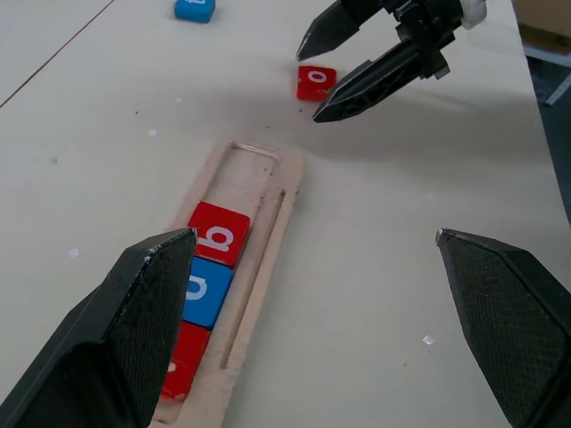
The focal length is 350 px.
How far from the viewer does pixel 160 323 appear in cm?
7.5

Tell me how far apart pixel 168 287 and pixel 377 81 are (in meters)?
0.175

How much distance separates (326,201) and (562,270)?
0.145 meters

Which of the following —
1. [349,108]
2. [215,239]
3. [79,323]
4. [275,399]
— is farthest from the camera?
[349,108]

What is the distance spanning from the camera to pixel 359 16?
0.243m

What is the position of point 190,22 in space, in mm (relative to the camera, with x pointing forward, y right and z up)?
(299, -81, 166)

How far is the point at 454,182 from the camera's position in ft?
0.756

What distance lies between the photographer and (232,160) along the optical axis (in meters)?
0.219

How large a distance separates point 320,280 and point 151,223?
3.91 inches

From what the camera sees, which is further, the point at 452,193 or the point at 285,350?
the point at 452,193

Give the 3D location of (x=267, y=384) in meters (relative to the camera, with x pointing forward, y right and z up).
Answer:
(0.156, -0.008, -0.076)

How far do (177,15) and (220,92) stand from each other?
0.328ft

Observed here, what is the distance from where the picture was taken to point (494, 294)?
7.5 centimetres

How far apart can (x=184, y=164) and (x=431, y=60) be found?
0.158 m

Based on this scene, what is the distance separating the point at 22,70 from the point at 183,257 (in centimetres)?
24.7

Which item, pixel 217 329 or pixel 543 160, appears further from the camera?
pixel 543 160

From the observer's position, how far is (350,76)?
211 mm

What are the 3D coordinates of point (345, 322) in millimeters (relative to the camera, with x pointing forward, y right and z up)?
(175, 30, -53)

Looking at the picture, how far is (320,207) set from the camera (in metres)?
0.207

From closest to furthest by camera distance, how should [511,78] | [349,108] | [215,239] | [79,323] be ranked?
[79,323], [215,239], [349,108], [511,78]

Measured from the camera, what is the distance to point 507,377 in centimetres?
7.1

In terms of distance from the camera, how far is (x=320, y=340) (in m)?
0.170

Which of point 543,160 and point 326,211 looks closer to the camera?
point 326,211
